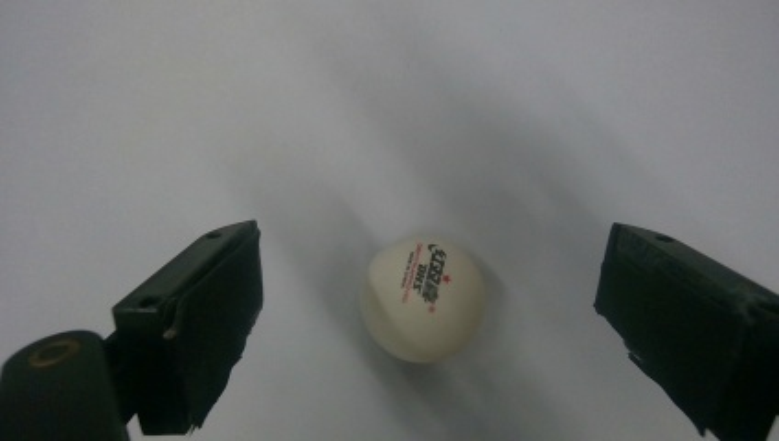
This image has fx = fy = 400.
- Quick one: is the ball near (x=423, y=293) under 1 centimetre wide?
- No
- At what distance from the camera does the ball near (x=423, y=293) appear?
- 11.0 centimetres
